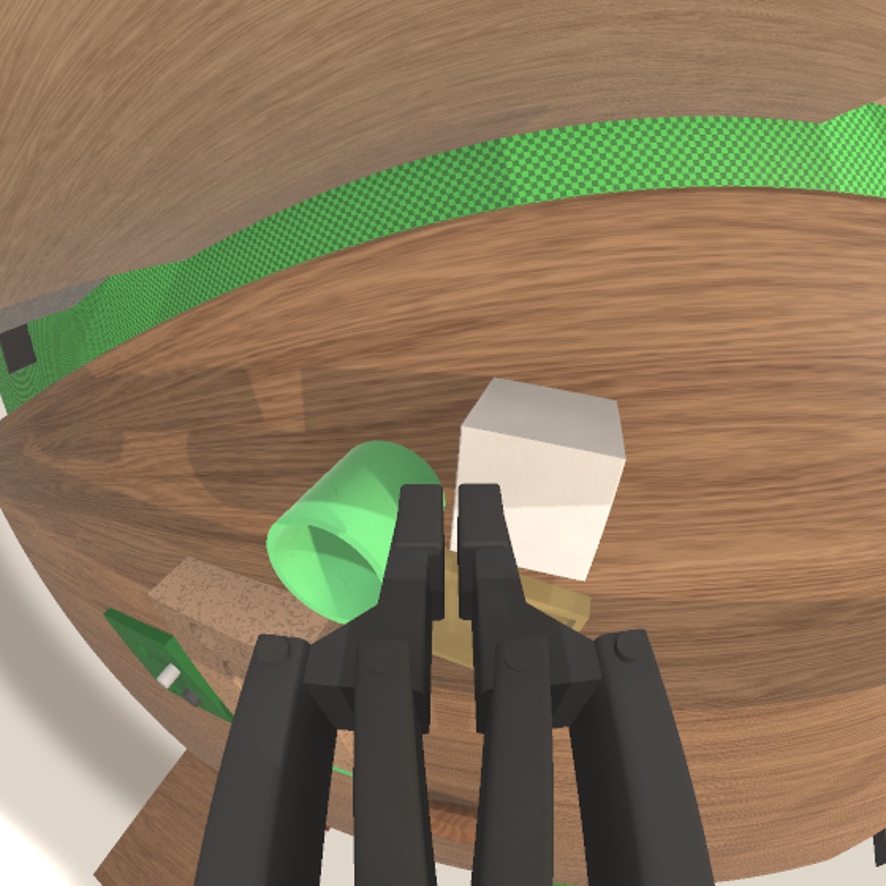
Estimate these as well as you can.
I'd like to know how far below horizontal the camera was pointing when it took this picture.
58 deg.

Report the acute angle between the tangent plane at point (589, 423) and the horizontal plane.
90 deg.

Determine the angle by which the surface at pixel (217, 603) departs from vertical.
0 deg.

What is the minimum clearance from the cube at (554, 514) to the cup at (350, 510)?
0.6 in.

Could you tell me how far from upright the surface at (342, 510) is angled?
0 deg.

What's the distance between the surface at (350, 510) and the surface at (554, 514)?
2.3 in.

